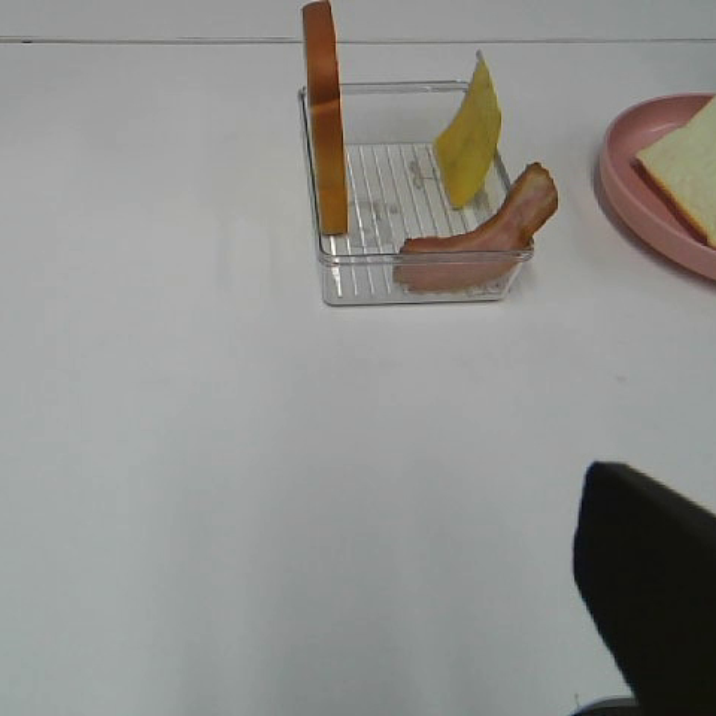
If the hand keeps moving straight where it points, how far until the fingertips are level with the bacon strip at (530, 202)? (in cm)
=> Estimated 34.4 centimeters.
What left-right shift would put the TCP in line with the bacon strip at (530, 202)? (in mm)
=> Something like 157 millimeters right.
